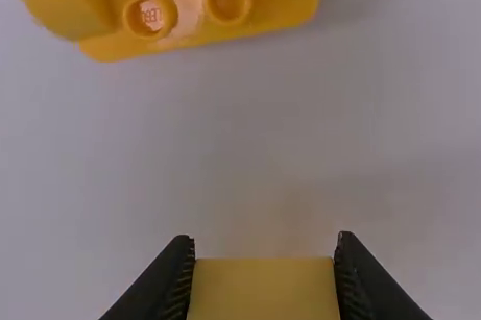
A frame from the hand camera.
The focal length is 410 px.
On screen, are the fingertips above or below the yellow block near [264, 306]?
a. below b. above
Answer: b
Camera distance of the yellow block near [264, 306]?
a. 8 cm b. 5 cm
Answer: a
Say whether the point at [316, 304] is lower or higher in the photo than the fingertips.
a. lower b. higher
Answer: a
